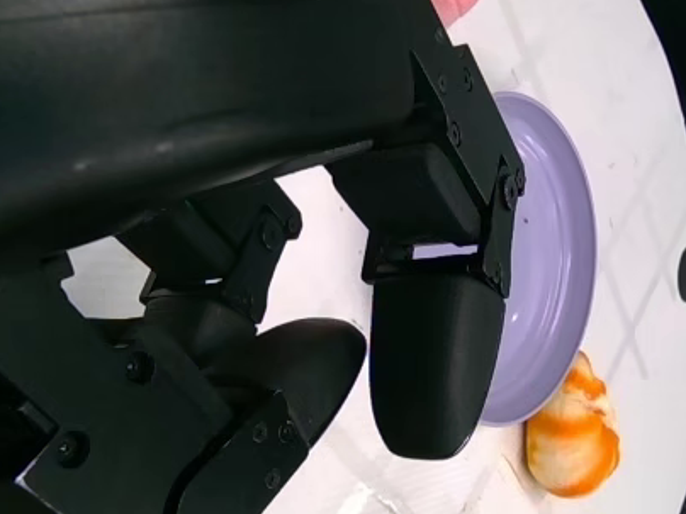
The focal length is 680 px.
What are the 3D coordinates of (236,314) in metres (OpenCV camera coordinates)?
(-0.019, 0.011, 0.126)

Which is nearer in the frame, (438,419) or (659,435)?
(438,419)

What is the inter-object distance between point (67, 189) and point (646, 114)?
59.1 centimetres

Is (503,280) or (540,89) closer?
(503,280)

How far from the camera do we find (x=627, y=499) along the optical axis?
0.57m

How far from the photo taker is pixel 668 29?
0.82 m

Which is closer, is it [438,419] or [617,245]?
[438,419]

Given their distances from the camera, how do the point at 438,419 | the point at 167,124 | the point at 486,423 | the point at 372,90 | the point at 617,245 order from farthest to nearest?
the point at 617,245 → the point at 486,423 → the point at 438,419 → the point at 372,90 → the point at 167,124

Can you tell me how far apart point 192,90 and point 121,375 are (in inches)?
1.38

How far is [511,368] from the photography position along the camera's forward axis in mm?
416

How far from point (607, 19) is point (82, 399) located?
20.97 inches

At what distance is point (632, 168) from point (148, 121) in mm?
554

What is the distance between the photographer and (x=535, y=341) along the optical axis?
43.1 cm

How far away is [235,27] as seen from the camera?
0.07 metres

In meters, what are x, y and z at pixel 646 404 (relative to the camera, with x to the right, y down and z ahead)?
(0.280, 0.137, 0.588)

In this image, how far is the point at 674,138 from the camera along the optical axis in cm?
60.8

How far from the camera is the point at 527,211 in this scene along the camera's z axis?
42.2 centimetres

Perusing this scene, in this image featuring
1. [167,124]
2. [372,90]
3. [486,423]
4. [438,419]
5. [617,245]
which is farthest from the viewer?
[617,245]

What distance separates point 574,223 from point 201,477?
398 mm

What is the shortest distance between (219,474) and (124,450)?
0.048ft

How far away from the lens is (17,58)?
0.06 metres

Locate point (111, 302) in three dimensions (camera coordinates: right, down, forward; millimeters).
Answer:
(-83, 17, 254)

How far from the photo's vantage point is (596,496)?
1.728 ft
